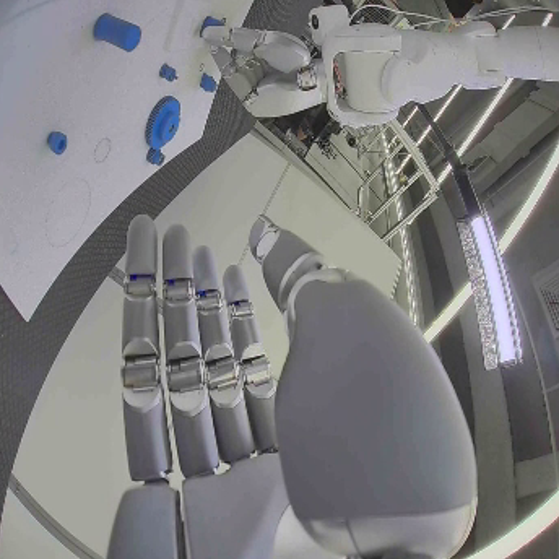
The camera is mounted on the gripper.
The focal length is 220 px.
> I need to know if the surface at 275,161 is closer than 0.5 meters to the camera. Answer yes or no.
No.
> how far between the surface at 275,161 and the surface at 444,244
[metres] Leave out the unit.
2.27
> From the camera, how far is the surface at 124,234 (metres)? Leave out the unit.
0.33
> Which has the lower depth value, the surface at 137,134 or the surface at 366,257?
surface at 137,134
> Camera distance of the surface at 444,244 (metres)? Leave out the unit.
2.25
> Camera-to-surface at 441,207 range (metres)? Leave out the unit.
2.45
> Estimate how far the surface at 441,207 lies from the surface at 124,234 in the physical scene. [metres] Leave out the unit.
3.33
